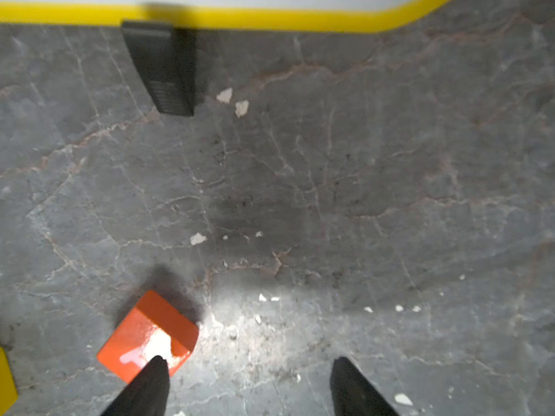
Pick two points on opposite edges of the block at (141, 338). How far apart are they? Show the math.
True size ≈ 3.0 cm
Opposite edges: (121, 322), (179, 368)
Size in the image = √((179 - 121)² + (368 - 322)²) = 74 px
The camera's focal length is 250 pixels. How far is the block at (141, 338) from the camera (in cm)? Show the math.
Distance = focal length · true size / size in the image = 250 · 3.0 / 74 = 10.1 cm
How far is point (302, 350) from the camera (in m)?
0.117
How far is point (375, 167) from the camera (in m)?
0.098
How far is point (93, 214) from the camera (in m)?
0.105
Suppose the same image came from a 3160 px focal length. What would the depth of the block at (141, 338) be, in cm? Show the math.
Distance = focal length · true size / size in the image = 3160 · 3.0 / 74 = 128.1 cm
